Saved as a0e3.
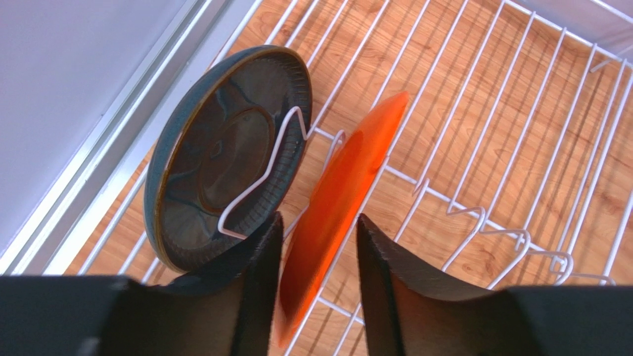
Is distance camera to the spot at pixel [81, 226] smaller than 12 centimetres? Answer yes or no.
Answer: no
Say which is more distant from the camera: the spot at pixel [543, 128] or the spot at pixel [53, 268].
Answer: the spot at pixel [543, 128]
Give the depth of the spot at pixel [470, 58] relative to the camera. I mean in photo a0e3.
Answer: 29.6 centimetres
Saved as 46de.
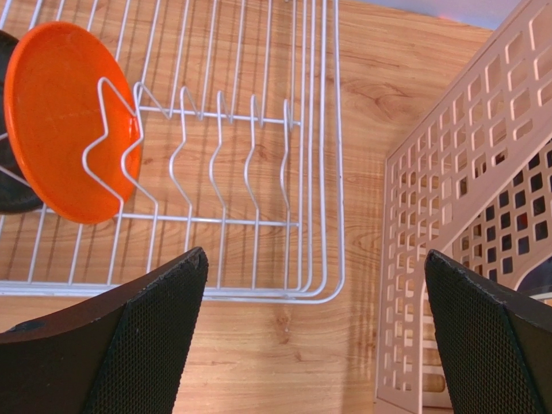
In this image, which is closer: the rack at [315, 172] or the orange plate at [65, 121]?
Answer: the orange plate
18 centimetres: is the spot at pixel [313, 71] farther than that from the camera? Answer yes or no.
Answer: yes
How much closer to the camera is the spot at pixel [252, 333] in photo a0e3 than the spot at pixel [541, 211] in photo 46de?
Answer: 18.7 centimetres
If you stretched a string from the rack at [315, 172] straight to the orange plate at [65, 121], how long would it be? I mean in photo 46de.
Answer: 23.0 centimetres
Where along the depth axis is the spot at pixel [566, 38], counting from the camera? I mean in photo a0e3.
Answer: 30.9 centimetres
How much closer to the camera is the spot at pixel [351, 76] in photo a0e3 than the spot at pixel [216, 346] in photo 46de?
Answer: 6.0 centimetres
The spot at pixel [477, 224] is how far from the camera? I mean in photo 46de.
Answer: 35.4 centimetres
